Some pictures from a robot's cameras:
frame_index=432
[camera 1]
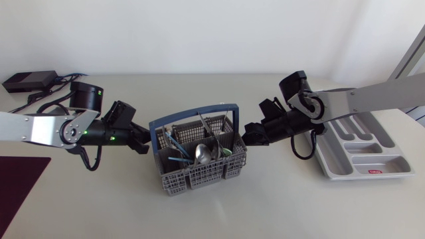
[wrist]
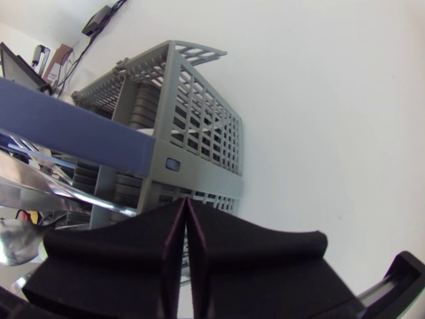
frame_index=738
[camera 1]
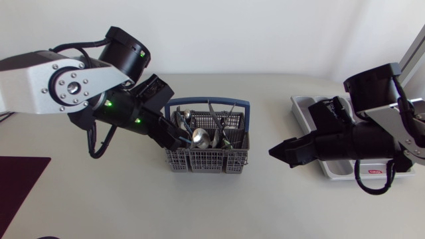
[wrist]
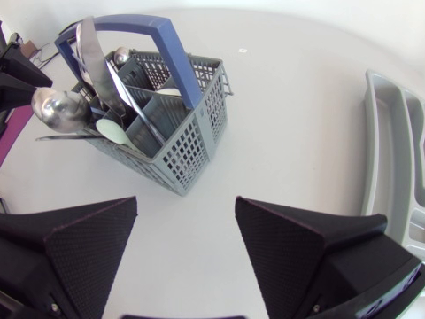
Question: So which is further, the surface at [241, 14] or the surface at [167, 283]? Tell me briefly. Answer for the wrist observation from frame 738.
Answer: That's the surface at [241, 14].

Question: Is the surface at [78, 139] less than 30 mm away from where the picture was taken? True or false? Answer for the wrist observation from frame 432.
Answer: false

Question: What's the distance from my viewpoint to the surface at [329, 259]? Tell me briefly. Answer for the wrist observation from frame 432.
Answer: Somewhere near 129 mm.

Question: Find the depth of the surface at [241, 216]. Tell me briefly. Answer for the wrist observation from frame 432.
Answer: I'd estimate 180 mm.

